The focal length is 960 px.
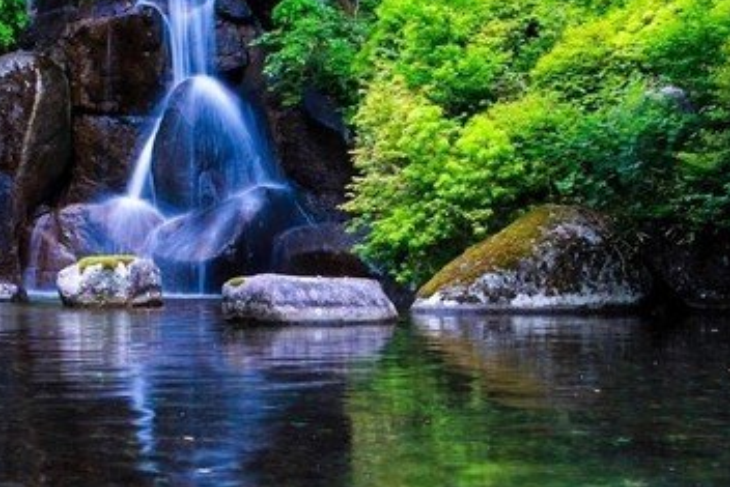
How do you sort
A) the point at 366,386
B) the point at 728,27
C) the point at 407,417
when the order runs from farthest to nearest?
1. the point at 728,27
2. the point at 366,386
3. the point at 407,417

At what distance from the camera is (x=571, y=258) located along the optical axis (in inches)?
627

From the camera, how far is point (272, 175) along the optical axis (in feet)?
76.5

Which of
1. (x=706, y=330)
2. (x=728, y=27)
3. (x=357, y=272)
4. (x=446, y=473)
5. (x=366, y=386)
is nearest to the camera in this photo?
(x=446, y=473)

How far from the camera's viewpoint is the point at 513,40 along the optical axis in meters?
20.4

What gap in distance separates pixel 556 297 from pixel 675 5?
5754 mm

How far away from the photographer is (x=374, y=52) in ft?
69.5

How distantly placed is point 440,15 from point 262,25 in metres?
6.79

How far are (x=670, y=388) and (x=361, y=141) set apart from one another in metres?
13.6

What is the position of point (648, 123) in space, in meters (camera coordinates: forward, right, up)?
(16.57, 4.42, 1.88)

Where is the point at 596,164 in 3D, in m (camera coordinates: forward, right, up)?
(16.91, 3.73, 1.26)

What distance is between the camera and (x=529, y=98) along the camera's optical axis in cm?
1828

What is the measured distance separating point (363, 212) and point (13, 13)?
1131 cm

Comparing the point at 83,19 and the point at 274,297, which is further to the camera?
the point at 83,19

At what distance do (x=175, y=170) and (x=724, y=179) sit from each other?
40.2 ft

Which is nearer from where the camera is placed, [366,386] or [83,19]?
[366,386]

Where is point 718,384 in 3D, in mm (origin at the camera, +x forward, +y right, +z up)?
(7133, 2416, -999)

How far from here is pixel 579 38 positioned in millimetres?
18696

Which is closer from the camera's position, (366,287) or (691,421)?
(691,421)

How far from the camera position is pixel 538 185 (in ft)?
57.8

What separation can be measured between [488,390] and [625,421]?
1309mm

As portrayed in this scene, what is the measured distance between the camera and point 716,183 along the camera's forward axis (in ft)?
51.1

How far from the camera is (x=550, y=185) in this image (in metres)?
17.7
